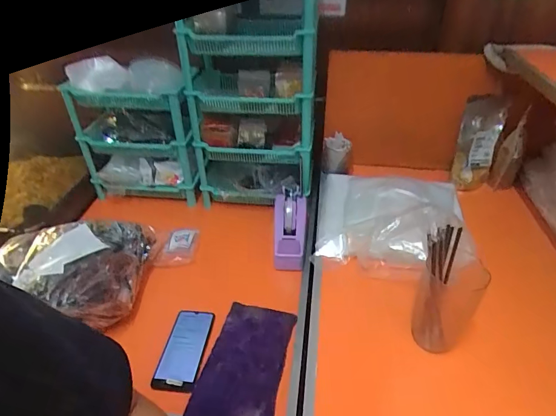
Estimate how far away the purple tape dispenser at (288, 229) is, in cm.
94.6
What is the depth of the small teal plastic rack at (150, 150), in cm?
107.1
